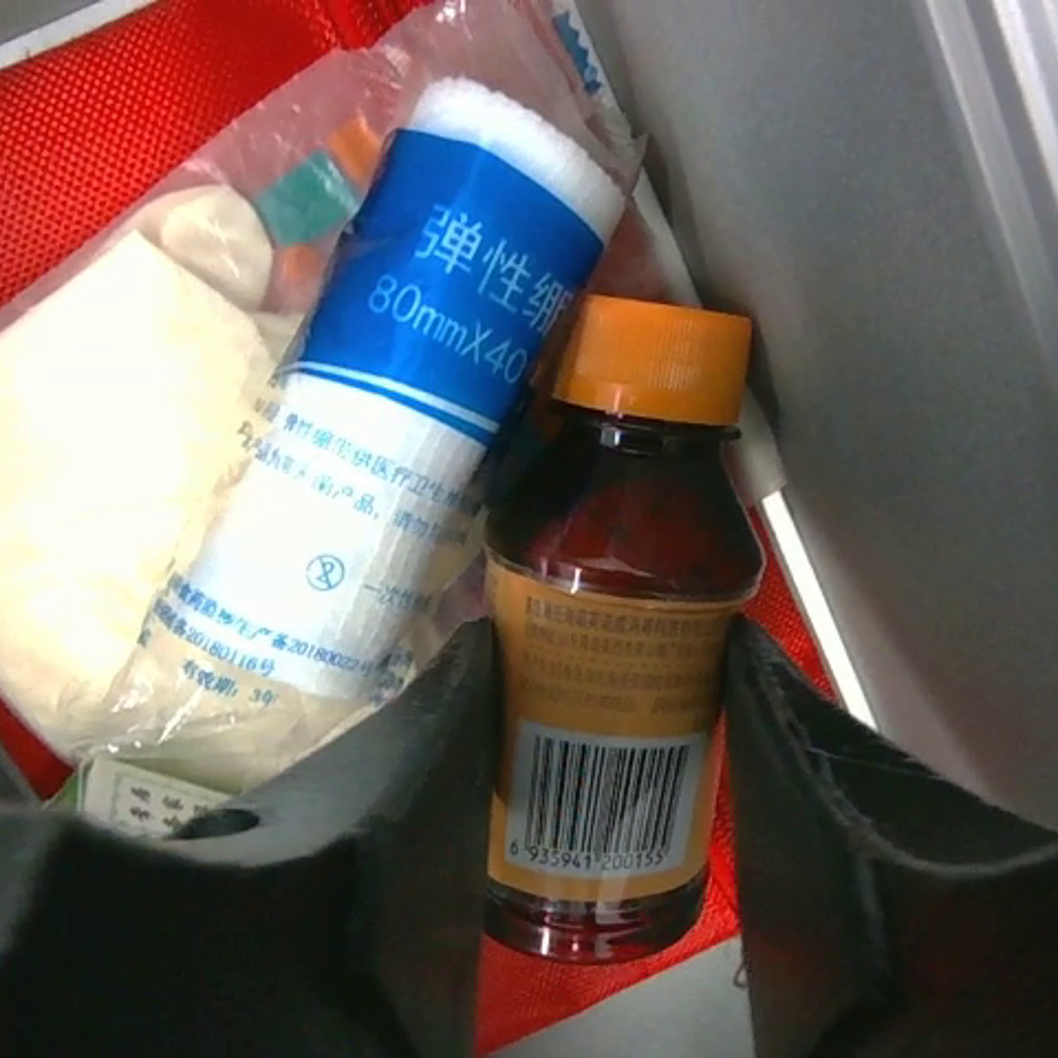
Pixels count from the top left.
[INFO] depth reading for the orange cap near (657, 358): 12.8 cm
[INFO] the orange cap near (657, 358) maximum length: 2.5 cm
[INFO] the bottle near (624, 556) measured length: 9.4 cm
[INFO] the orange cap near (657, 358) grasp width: 1.5 cm
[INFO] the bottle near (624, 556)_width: 3.2 cm
